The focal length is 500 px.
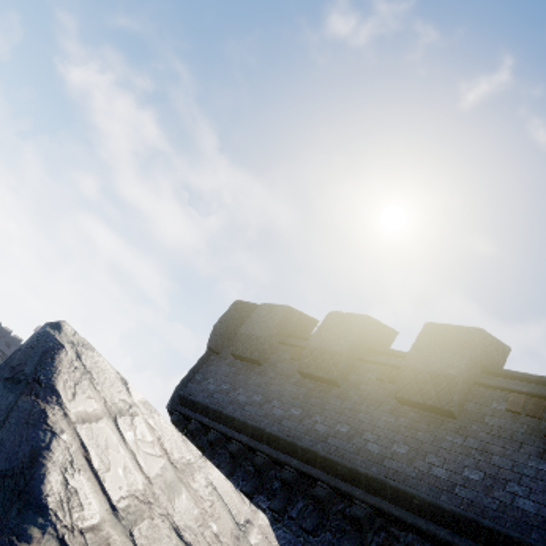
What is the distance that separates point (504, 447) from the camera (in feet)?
28.1

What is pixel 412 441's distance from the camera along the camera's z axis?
970 centimetres

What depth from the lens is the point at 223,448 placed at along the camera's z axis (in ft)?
44.0

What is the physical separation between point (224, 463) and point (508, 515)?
707 centimetres

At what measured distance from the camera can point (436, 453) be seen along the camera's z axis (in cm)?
922

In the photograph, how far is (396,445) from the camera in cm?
983

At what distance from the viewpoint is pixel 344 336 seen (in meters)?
12.2

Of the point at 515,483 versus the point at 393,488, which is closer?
the point at 515,483

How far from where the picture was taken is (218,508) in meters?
1.89

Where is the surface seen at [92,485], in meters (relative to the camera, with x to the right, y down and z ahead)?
(-0.40, 0.47, 1.22)

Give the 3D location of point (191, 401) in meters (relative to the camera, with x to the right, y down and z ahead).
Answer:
(-2.20, 3.53, 14.88)

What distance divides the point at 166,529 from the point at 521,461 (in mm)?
8386

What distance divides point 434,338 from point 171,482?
9606 millimetres

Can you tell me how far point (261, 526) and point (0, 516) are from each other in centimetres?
142

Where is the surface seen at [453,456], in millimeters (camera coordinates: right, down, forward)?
(3189, 3155, 8981)

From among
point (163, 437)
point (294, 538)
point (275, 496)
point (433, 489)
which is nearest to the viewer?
point (163, 437)

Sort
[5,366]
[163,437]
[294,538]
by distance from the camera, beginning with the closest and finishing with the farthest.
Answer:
[5,366], [163,437], [294,538]

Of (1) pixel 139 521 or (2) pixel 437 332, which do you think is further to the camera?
(2) pixel 437 332

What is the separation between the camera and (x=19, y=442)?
121cm

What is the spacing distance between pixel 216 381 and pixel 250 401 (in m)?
1.87

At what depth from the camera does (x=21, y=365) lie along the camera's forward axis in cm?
160

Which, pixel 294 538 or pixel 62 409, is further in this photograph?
pixel 294 538

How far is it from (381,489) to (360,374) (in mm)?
2819
